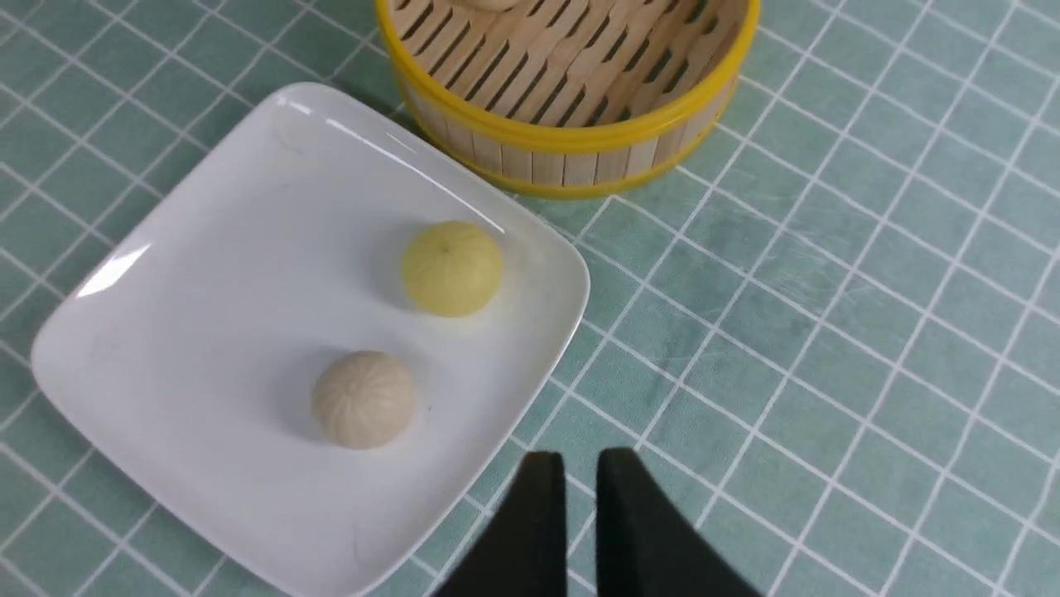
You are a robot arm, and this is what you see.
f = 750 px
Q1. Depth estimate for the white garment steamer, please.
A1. Not in frame

Q2. How wide must the gripper open to fit around the browner tan bun?
A2. 5.1 centimetres

Q3. Do you have the yellow bun in sight? Return a boolean.
A3. True

Q4. Where in the image can you see a bamboo steamer?
A4. (564, 138)

